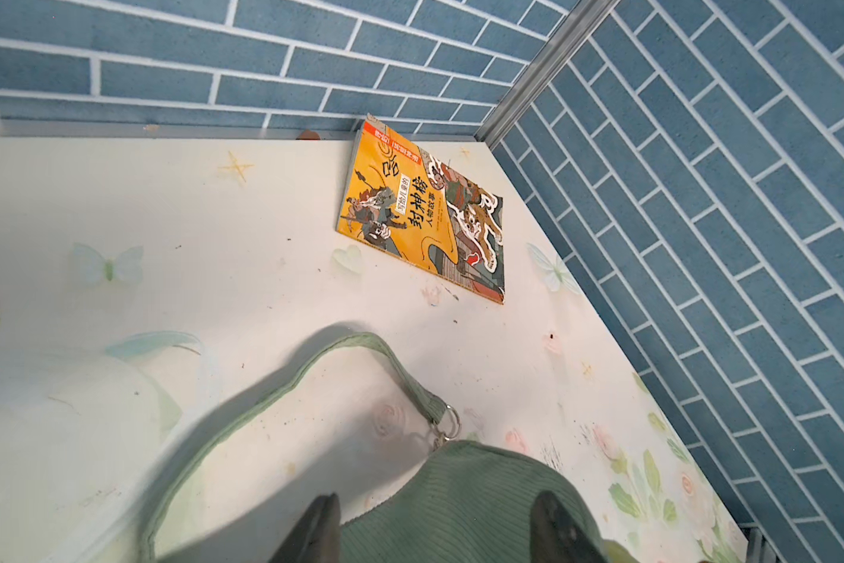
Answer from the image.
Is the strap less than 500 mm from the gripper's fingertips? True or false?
True
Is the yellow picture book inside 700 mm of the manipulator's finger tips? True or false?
True
